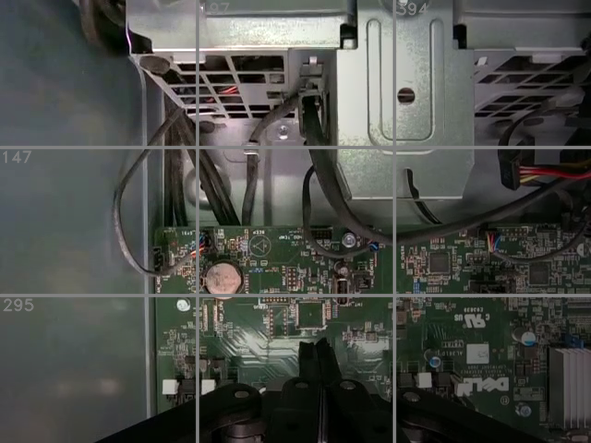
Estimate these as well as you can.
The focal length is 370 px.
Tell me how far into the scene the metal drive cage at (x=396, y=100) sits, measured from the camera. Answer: 0.126 metres
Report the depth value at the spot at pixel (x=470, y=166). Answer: 0.127 metres
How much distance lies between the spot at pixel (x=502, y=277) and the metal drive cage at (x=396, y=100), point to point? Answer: 0.139 metres
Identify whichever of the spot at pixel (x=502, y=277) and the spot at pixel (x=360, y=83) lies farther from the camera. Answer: The spot at pixel (x=502, y=277)
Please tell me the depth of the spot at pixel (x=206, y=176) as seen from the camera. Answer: 0.216 metres
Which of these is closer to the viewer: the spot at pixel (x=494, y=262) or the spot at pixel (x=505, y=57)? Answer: The spot at pixel (x=505, y=57)
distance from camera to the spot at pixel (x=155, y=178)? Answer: 0.210 metres
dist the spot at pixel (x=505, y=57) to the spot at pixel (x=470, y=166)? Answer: 0.047 metres
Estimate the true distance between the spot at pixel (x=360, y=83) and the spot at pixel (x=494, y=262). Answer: 0.142 metres
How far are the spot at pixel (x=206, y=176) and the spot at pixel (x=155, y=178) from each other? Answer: 0.029 metres
